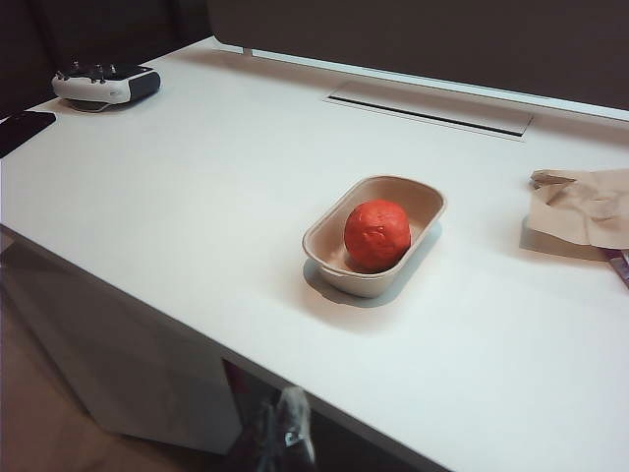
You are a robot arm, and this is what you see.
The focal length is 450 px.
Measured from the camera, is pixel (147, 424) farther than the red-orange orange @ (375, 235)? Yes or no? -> Yes
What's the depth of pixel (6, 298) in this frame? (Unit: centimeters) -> About 82.1 cm
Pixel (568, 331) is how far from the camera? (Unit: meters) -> About 0.427 m
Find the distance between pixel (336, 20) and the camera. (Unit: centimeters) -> About 92.2 cm
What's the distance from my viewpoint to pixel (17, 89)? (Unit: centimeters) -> About 216.4 cm
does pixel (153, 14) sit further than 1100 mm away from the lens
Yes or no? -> Yes
